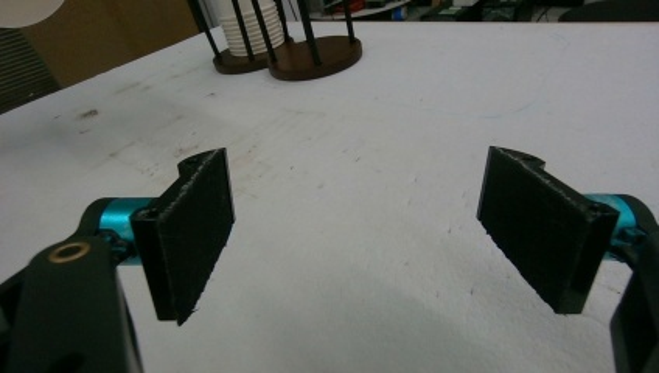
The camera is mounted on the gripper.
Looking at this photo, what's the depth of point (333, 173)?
Roughly 21.2 cm.

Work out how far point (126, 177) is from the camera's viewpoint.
Somewhere near 25.8 cm.

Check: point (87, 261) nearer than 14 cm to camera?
Yes

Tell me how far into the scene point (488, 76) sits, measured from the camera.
Depth: 27.3 cm.

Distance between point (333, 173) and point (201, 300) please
Best guess: 10.4 cm.

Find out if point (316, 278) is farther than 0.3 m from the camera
No

